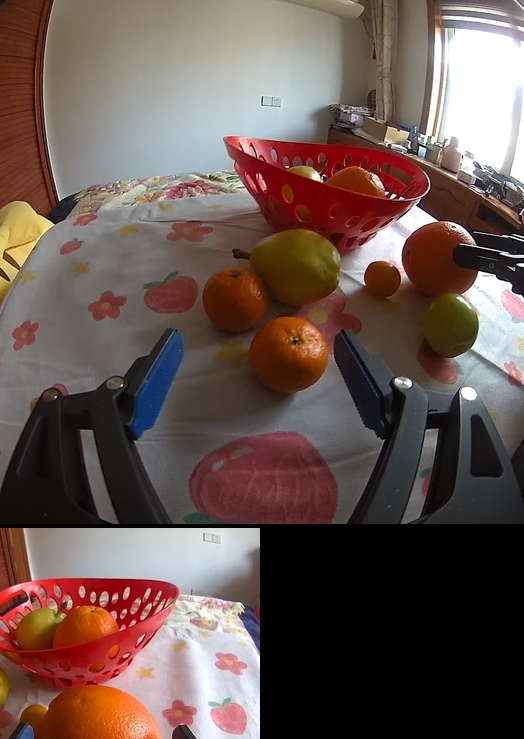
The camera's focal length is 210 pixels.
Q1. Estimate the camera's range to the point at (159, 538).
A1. 6.0 feet

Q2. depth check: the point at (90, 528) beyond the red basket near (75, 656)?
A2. yes

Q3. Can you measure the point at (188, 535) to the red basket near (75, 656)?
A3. 6.5 feet

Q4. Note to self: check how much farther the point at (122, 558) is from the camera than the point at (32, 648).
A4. 5.7 feet

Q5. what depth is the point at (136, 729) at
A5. 0.4 feet

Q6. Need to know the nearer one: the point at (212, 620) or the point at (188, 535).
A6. the point at (212, 620)

